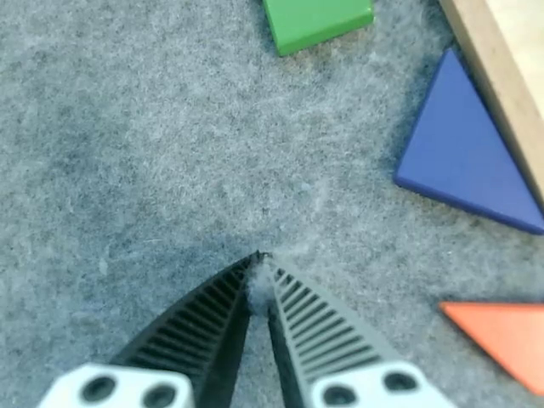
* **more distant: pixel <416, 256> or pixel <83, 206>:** Pixel <83, 206>.
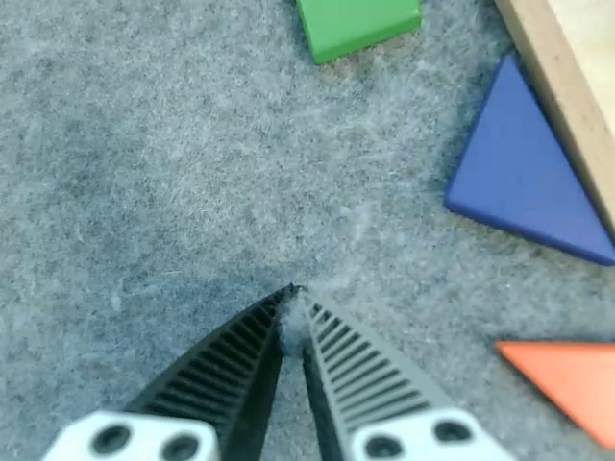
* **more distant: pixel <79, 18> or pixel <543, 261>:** Pixel <79, 18>.
